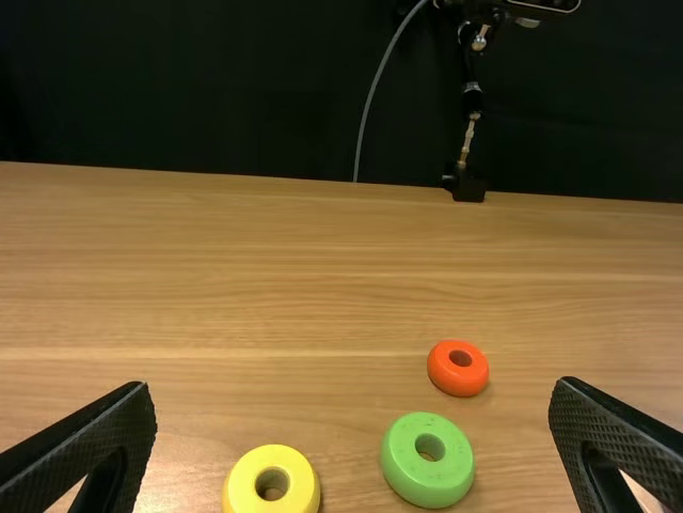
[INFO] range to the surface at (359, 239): 470 millimeters
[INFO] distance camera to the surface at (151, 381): 272 millimeters
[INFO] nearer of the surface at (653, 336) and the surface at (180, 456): the surface at (180, 456)
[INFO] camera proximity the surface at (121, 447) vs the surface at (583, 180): the surface at (121, 447)
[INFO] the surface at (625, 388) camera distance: 315 millimeters
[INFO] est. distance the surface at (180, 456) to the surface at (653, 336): 401 millimeters
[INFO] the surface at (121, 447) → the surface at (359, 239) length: 407 millimeters
